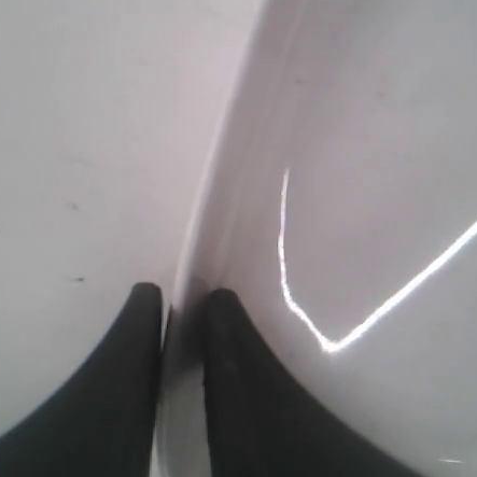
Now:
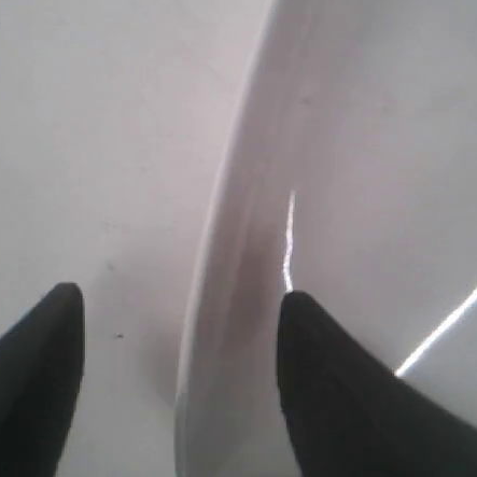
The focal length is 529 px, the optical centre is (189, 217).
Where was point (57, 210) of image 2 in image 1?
[28, 140]
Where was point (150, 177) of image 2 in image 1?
[131, 112]
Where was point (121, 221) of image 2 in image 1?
[97, 157]
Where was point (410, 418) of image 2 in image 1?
on the gripper
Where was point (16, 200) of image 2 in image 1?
out of view
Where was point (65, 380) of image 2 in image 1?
on the gripper
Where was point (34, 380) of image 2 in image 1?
on the gripper
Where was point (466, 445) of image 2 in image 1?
on the gripper
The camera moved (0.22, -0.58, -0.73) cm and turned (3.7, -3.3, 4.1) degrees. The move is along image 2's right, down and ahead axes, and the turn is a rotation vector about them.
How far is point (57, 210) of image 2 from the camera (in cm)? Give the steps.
In image 1: (28, 140)
Lens distortion: small
Corrected for the turn = (28, 140) rotated by (-3.7, 3.3, -4.1) degrees = (58, 186)
Disparity in y = 186 − 210 = -24 px
Pixels from centre = 186 − 217 = -31 px
Depth = (focal length × move down − pixels from centre × move ahead) ÷ disparity = (529 × (-0.58) − (-31) × (-0.73)) ÷ (-24) = (-306.82 − 22.63) ÷ (-24) = -329.45 ÷ (-24) = 13.7 cm
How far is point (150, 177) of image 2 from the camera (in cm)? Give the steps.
In image 1: (131, 112)
Lens distortion: small
Corrected for the turn = (131, 112) rotated by (-3.7, 3.3, -4.1) degrees = (156, 151)
Disparity in y = 151 − 177 = -26 px
Pixels from centre = 151 − 217 = -66 px
Depth = (focal length × move down − pixels from centre × move ahead) ÷ disparity = (529 × (-0.58) − (-66) × (-0.73)) ÷ (-26) = (-306.82 − 48.18) ÷ (-26) = -355 ÷ (-26) = 13.7 cm
